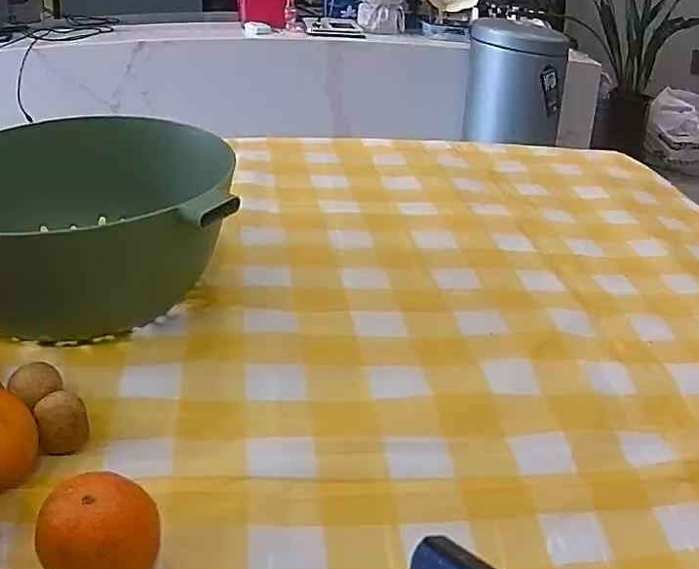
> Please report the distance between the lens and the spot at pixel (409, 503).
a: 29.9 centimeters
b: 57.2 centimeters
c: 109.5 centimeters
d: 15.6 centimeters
a
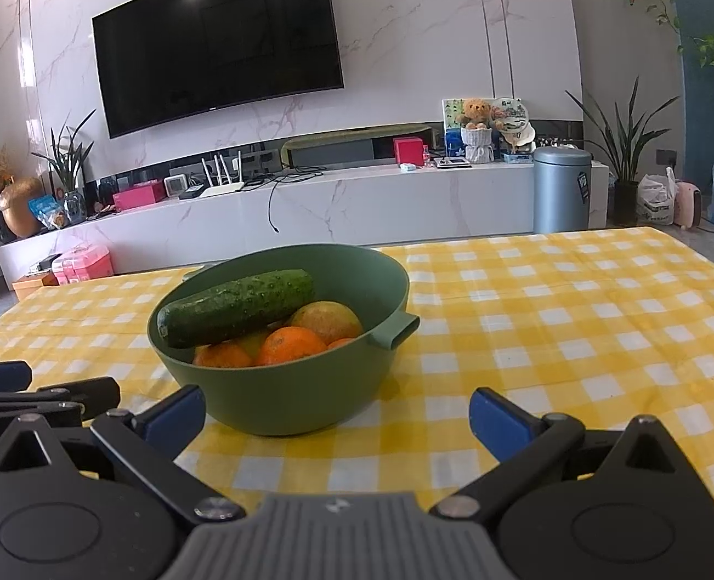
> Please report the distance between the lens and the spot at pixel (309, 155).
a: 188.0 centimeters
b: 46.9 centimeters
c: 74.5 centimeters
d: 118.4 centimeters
a
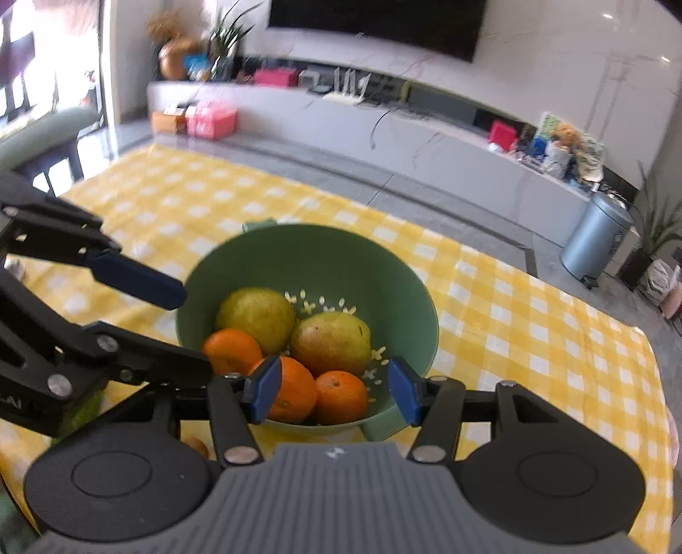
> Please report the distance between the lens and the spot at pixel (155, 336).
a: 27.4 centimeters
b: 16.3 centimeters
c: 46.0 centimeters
a
